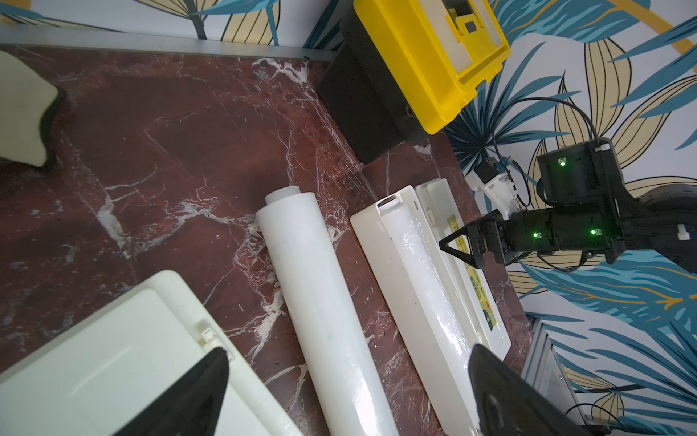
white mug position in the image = Not found
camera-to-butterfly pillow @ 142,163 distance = Not in the image
